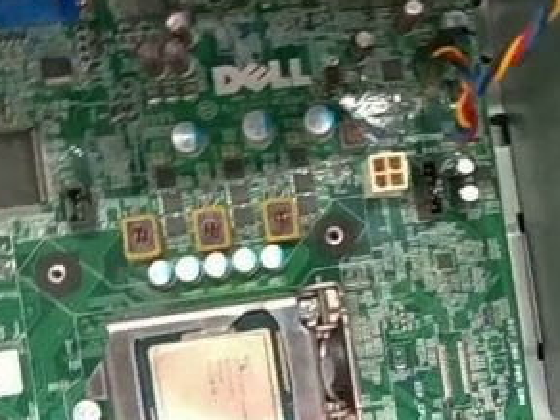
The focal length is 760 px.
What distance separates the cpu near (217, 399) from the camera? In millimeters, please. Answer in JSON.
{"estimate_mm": 201}
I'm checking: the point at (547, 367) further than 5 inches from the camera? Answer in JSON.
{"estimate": true}
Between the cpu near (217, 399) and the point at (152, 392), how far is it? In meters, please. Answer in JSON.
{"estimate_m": 0.017}
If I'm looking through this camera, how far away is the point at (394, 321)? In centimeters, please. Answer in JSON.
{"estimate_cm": 21.1}
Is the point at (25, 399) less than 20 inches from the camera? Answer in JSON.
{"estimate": true}
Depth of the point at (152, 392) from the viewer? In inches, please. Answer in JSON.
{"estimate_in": 7.9}
